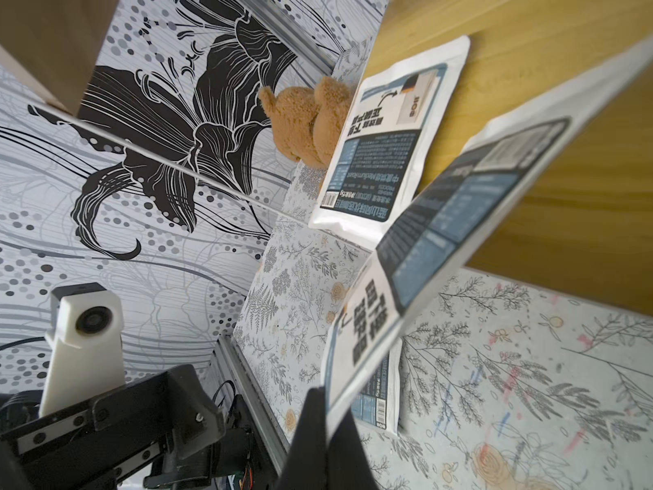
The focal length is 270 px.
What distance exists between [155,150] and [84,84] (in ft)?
1.709

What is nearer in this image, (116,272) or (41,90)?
(41,90)

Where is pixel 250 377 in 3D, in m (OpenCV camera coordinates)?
(-0.156, 0.255, 0.564)

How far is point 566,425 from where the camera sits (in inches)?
7.96

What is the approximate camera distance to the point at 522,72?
5.23 inches

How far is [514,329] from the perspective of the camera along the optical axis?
0.243 metres

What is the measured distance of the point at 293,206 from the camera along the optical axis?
638mm

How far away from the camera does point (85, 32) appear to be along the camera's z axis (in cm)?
12.3

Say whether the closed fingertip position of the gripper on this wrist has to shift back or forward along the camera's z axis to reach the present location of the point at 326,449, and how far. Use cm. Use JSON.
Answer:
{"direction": "back", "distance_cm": 2.9}

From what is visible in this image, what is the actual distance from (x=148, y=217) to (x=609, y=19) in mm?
710

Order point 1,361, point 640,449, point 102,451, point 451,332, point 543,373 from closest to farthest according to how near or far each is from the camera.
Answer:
point 640,449, point 102,451, point 543,373, point 451,332, point 1,361

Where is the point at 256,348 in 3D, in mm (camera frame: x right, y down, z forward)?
(-148, 204, 581)

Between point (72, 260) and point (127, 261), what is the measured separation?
0.298ft

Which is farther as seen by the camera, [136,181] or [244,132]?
[244,132]

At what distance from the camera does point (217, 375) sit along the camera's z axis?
68.4 cm

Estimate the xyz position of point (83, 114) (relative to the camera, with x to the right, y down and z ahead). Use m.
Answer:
(-0.457, -0.229, 0.512)

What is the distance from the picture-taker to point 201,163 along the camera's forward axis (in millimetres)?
639

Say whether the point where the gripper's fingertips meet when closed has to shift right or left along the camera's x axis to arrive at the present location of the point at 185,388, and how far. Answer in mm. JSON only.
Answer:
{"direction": "left", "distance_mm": 114}

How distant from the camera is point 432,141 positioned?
0.535 ft

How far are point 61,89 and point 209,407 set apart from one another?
19.9cm

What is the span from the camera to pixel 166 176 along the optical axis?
1.990 ft

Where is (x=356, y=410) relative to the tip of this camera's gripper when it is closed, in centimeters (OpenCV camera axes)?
(3.6, 13.5, 23.4)

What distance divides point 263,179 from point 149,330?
17.57 inches

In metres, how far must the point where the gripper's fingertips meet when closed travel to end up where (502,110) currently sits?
0.147

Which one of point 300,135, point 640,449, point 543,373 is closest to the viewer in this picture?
point 640,449

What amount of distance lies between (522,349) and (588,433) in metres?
0.060

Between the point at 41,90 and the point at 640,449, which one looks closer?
the point at 41,90
